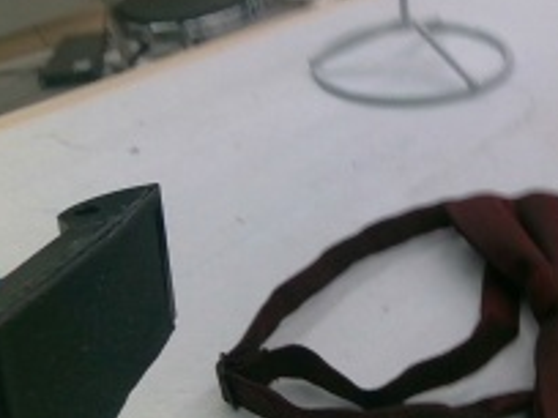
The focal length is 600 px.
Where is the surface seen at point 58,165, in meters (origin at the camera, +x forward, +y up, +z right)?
(0.353, 0.025, -0.118)

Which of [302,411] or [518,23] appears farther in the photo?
[518,23]

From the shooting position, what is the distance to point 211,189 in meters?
0.308

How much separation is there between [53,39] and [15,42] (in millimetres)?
135

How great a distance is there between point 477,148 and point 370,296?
11.7cm

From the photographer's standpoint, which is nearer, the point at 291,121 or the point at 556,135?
the point at 556,135

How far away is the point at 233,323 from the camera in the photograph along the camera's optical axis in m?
0.230

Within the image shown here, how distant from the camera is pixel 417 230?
0.817ft

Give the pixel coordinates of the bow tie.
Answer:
(523, 342)

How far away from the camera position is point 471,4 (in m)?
0.482

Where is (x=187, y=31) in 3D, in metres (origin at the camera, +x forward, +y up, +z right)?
(1.184, 0.345, -0.171)

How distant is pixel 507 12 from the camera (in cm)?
45.5

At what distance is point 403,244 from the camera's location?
248 millimetres

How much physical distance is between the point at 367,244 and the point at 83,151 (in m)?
0.192

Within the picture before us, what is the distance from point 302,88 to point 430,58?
0.095 meters

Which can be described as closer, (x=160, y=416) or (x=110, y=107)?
(x=160, y=416)

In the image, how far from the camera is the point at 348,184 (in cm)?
29.1

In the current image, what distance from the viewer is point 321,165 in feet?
1.014
